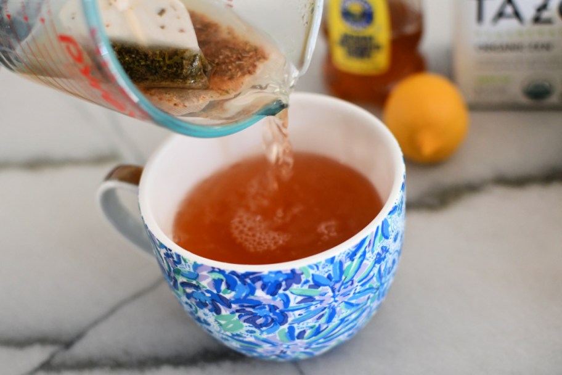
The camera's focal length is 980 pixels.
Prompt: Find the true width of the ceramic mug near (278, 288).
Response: The width of the ceramic mug near (278, 288) is 12.5 centimetres.

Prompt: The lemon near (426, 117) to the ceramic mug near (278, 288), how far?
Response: Straight-line distance, the lemon near (426, 117) to the ceramic mug near (278, 288): 20.0 centimetres.

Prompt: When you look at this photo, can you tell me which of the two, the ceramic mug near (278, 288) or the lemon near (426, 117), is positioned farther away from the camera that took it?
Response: When the ceramic mug near (278, 288) and the lemon near (426, 117) are compared by camera distance, the farther is the lemon.

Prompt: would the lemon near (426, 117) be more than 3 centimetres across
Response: yes

